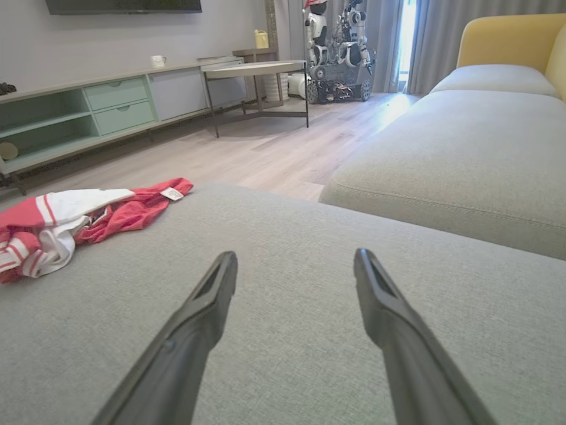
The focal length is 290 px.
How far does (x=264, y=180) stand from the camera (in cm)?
151.7

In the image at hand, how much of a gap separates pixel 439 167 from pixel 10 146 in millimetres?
2108

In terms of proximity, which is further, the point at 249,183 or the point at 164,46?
the point at 164,46

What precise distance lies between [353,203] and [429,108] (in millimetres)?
644

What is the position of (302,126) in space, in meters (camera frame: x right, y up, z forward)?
(0.162, 0.694, 2.420)

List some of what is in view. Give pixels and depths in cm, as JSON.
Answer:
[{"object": "low cabinet", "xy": [89, 113], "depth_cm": 187.6}]

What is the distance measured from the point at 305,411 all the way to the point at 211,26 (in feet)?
11.09

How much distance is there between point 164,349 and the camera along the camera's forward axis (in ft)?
0.22

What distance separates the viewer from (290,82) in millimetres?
3602

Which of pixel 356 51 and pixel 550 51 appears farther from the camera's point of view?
pixel 356 51

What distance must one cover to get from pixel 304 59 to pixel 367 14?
835 millimetres

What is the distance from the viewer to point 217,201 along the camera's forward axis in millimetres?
501

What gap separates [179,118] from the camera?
240.7 centimetres

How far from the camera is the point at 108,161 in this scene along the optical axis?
2.06 meters

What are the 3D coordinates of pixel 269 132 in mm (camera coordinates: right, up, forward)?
(-107, 623, 2337)

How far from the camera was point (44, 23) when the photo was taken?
1.85 meters

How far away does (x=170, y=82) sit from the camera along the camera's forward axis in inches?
89.87
